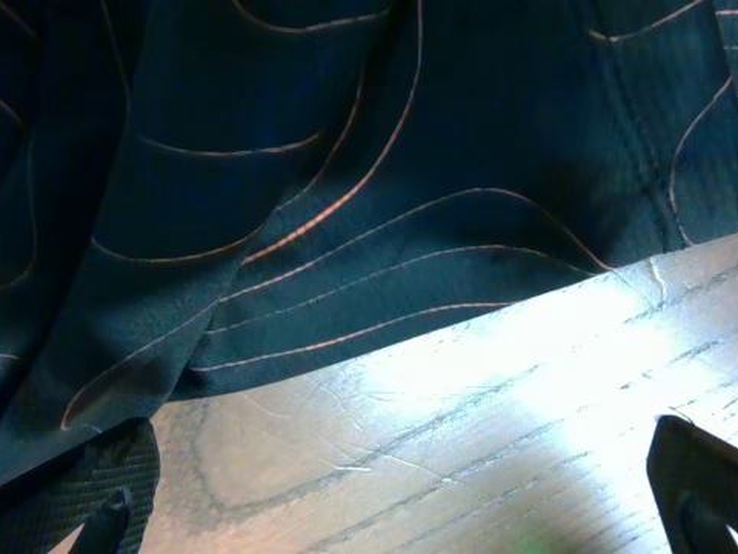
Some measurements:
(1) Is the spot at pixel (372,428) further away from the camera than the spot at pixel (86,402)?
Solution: Yes
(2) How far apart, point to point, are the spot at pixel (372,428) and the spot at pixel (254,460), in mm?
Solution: 36 millimeters
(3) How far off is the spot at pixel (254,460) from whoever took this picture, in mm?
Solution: 144 millimeters
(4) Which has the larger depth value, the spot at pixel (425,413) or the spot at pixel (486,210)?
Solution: The spot at pixel (425,413)
